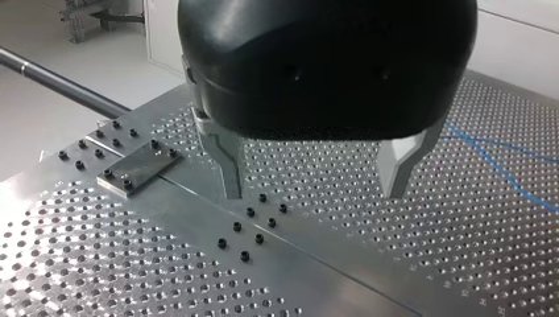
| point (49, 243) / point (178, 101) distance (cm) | 31.1 |
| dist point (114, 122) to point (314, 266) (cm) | 35.3 |
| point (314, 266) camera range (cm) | 44.2 |
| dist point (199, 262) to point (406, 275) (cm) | 23.0 |
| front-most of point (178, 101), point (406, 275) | point (406, 275) |
